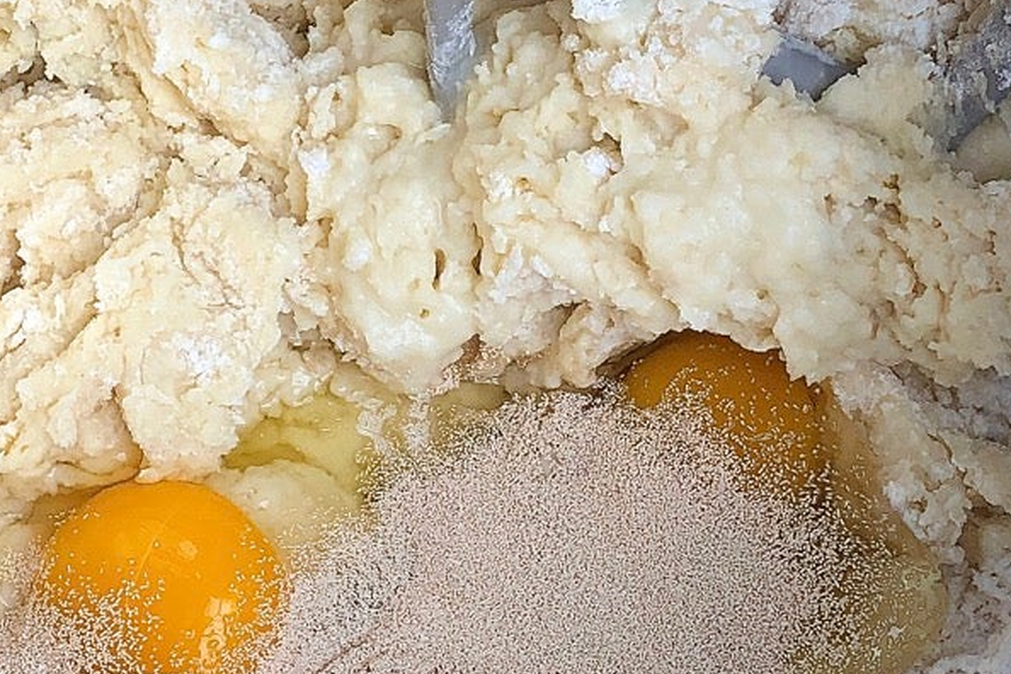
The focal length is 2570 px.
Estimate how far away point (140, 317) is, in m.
0.347
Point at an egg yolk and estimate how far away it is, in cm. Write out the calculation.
Location: (165, 579)
Edge pixels: (48, 533), (274, 625)
Apparent size = √((274 − 48)² + (625 − 533)²) = 244 px
Actual size ≈ 3.3 cm
Distance from the camera = focal length × actual size / apparent size = 2570 × 3.3 / 244 = 34.8 cm
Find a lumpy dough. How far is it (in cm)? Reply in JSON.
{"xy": [264, 262], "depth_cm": 34.9}
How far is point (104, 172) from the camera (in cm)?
35.6
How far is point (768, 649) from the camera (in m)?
0.342
